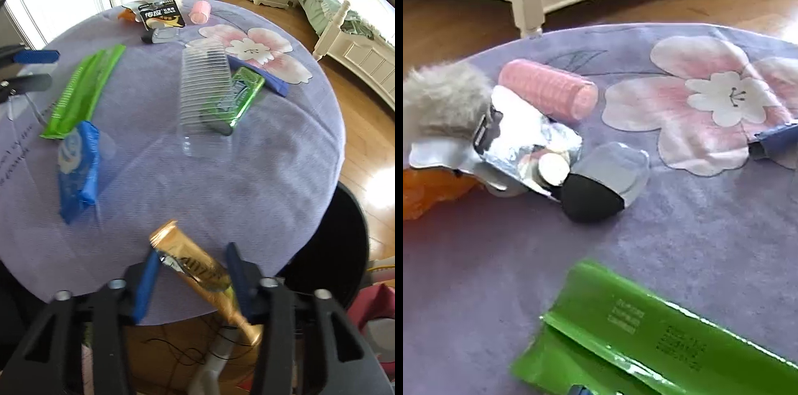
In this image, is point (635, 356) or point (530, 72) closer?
point (635, 356)

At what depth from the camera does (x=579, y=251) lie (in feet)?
0.68

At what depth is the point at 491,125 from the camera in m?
0.23

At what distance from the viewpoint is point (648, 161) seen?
0.24 m

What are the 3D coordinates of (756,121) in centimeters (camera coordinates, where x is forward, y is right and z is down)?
(26.7, 9.5, -5.0)

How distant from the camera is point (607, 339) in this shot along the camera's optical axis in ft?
0.55

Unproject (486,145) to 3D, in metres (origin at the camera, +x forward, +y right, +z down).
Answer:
(0.219, -0.057, -0.027)

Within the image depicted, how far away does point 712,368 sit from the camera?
152mm

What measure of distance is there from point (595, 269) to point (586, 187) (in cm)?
5.2

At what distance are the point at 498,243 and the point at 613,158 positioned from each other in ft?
0.25

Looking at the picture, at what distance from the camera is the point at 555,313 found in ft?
0.58

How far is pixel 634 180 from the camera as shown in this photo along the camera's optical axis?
0.23 meters

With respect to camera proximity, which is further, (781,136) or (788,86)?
(788,86)

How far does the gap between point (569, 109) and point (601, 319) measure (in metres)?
0.14

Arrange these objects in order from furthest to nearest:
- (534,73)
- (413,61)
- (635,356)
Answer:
1. (413,61)
2. (534,73)
3. (635,356)

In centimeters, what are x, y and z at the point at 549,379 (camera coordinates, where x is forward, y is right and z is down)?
(16.1, -2.1, 6.8)

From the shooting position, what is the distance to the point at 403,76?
5.401 ft

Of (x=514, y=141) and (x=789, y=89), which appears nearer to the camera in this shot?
(x=514, y=141)

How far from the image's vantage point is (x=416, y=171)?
215 mm

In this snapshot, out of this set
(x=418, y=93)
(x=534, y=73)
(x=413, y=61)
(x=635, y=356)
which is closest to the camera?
(x=635, y=356)

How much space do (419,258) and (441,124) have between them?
6.8 centimetres

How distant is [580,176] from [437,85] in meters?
0.09

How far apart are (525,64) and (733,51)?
154 millimetres
